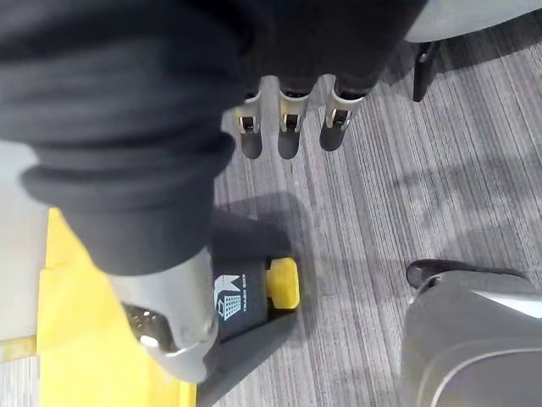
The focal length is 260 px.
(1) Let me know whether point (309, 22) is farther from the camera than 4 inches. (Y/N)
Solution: N
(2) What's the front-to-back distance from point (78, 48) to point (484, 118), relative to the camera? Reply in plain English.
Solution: It's 19.3 inches farther away.
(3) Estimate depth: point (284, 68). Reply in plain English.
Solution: That's 2.7 inches.
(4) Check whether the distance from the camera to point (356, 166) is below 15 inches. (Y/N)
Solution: N
